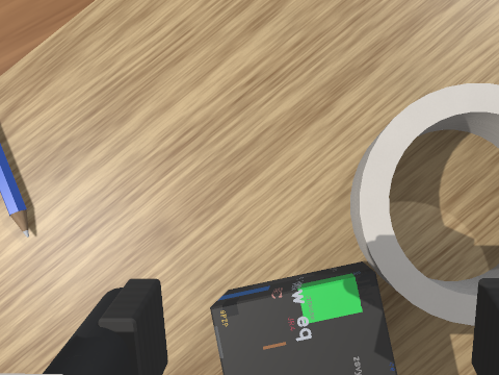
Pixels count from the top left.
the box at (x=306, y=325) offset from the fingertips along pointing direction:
8.2 centimetres.
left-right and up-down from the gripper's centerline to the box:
Left by 0.5 centimetres, then down by 5.0 centimetres.
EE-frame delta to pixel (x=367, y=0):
Right by 2.5 centimetres, then up by 7.7 centimetres, then forward by 18.4 centimetres.
